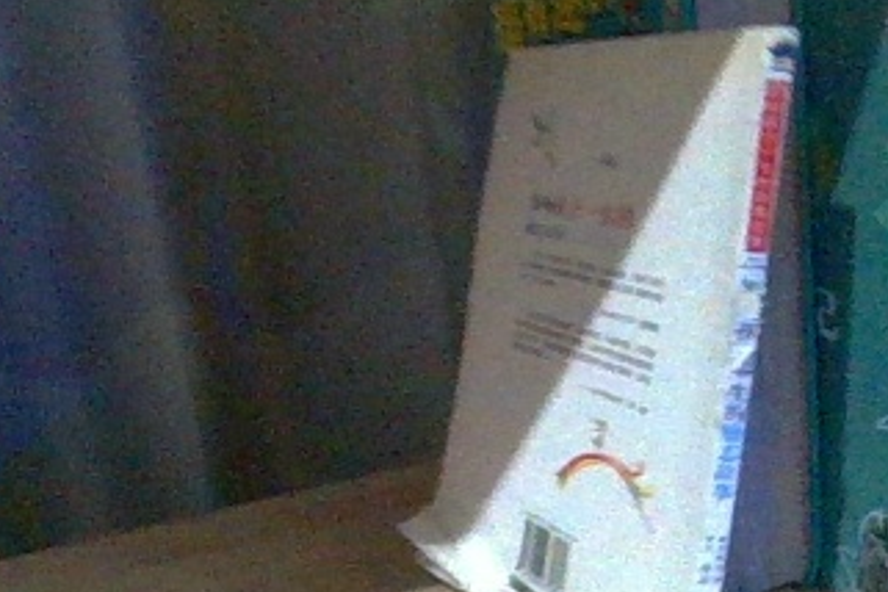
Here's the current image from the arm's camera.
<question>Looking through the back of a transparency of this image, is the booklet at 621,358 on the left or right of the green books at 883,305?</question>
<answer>right</answer>
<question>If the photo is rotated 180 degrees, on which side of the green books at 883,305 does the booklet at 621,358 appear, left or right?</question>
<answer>right</answer>
